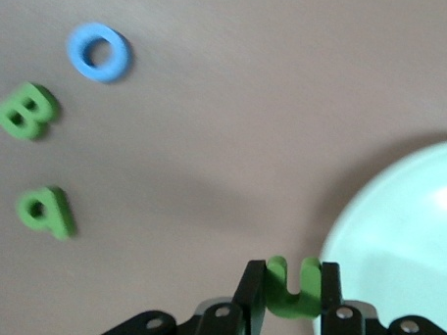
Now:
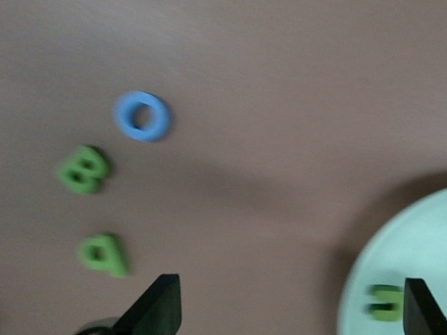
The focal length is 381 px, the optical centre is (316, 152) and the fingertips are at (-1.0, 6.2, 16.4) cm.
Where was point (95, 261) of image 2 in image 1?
[35, 219]
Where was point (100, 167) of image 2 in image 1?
[45, 109]
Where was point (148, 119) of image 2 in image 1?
[105, 56]
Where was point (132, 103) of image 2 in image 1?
[88, 36]
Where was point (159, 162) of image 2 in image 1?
[115, 107]
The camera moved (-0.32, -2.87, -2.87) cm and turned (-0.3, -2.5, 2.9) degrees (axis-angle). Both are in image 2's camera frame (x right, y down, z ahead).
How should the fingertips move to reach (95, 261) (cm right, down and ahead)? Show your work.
In image 1: (35, 219)
Lens distortion: small
Corrected for the turn = (35, 219) rotated by (0.3, 2.5, -2.9) degrees = (64, 228)
Shift in y = 228 - 261 = -33 px
Pixels from centre = 228 - 152 = 76 px
Depth = (focal length · move down - pixels from centre · move ahead) / shift = (381 · (-2.87) - 76 · (-2.87)) / (-33) = (-1093.47 - (-218.12)) / (-33) = -875.35 / (-33) = 26.5 cm
Right of the camera ≈ -15.6 cm
Down from the camera ≈ 7.7 cm
From the fingertips = (right, down, depth) - fingertips = (-15.6, 7.7, 26.5) - (-1.0, 6.2, 16.4) = (-14.6, 1.5, 10.1) cm
Between the fingers? no
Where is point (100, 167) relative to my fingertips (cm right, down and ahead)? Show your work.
In image 1: (45, 109)
Lens distortion: small
Corrected for the turn = (45, 109) rotated by (0.3, 2.5, -2.9) degrees = (67, 121)
Shift in y = 121 - 167 = -46 px
Pixels from centre = 121 - 152 = -31 px
Depth = (focal length · move down - pixels from centre · move ahead) / shift = (381 · (-2.87) - (-31) · (-2.87)) / (-46) = (-1093.47 - 88.97) / (-46) = -1182.44 / (-46) = 25.7 cm
Right of the camera = (x - centre x) · depth / focal length = (100 - 316) · 25.7 / 381 = -14.6 cm
Down from the camera = (y - centre y) · depth / focal length = (167 - 152) · 25.7 / 381 = 1.0 cm
From the fingertips = (right, down, depth) - fingertips = (-14.6, 1.0, 25.7) - (-1.0, 6.2, 16.4) = (-13.6, -5.2, 9.3) cm
Between the fingers? no
